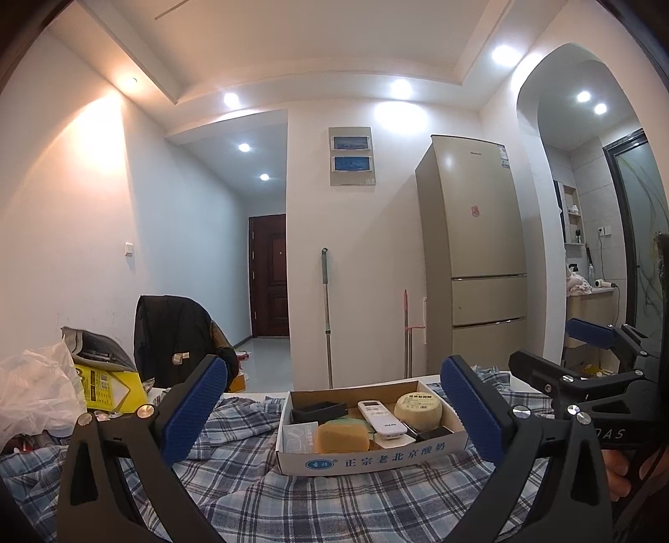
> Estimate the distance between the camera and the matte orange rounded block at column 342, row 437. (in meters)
0.26
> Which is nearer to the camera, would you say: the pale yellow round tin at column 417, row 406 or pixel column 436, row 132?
pale yellow round tin at column 417, row 406
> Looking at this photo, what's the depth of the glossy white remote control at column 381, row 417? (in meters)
0.33
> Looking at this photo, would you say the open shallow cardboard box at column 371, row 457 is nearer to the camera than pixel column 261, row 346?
Yes
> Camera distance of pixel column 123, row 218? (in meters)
1.42
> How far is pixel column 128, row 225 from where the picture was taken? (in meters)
1.50
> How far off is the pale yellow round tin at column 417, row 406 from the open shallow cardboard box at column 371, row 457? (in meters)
0.12
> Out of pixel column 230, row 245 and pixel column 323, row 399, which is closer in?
pixel column 323, row 399
